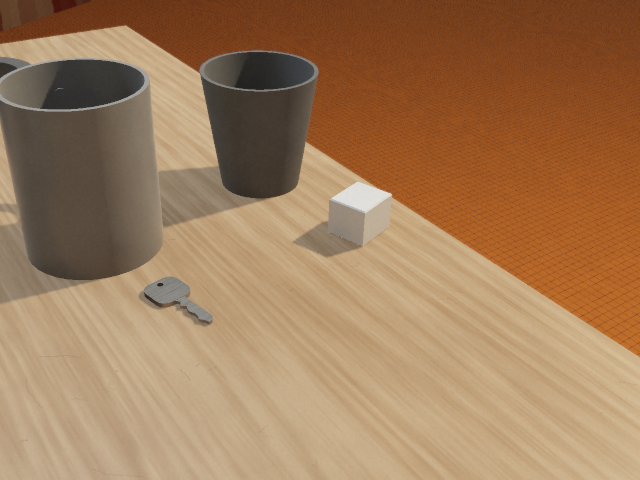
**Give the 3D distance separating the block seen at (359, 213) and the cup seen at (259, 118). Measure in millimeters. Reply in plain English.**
Approximately 99 millimetres.

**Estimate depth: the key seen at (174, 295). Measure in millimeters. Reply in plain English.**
The camera is 464 millimetres from the key seen at (174, 295).

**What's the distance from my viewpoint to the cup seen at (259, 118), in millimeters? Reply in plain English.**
533 millimetres or so.

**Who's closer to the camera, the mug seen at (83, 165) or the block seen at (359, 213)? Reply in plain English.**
The mug is the nearer one.

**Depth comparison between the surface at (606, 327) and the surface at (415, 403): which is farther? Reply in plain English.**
It's the surface at (606, 327).

